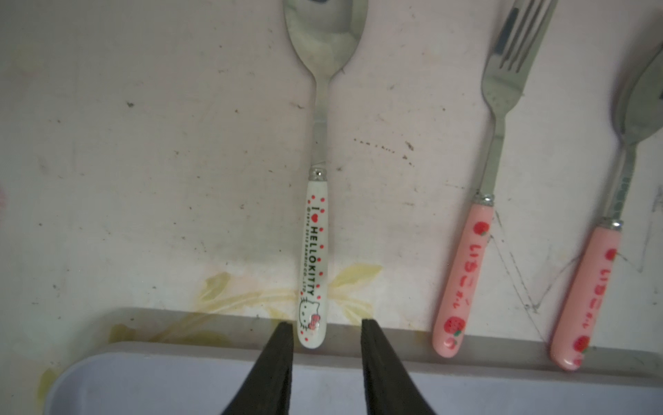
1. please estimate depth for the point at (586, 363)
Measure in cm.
Around 15.1 cm.
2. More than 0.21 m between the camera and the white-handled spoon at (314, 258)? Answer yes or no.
No.
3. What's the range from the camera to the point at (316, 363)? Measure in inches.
Around 5.0 in.
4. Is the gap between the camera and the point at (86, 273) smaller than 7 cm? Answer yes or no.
No.
